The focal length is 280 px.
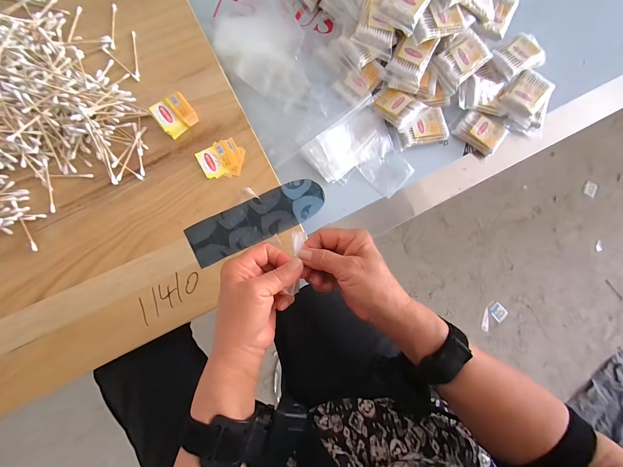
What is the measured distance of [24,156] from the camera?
0.351m

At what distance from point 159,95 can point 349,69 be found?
0.287m

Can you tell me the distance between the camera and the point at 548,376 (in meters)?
0.873

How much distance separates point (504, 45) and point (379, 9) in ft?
0.769

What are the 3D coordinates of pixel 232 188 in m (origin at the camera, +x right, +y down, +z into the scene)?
(-0.110, -0.062, 0.382)

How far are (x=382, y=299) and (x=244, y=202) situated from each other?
0.229 m

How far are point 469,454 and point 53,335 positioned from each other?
501mm

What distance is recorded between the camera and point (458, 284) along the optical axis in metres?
0.917

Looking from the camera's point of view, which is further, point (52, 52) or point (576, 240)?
point (576, 240)

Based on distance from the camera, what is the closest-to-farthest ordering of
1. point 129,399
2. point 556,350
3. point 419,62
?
point 129,399 < point 419,62 < point 556,350

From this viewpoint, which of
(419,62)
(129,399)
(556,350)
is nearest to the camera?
(129,399)

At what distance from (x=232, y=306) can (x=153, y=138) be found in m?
0.289

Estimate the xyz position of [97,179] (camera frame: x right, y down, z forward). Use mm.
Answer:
(-290, -73, 374)

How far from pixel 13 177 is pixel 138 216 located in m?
0.172

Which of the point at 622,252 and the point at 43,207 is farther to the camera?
the point at 622,252

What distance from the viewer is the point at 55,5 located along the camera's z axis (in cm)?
39.5

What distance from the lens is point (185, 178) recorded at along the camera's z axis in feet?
1.248

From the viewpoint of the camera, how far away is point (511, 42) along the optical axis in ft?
1.506

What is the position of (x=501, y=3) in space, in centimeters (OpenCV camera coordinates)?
(31.7, -38.5, 46.2)

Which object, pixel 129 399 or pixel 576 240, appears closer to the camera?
pixel 129 399

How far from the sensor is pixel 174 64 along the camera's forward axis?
403 millimetres

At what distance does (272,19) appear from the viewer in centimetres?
45.0

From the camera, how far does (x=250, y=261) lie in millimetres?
272
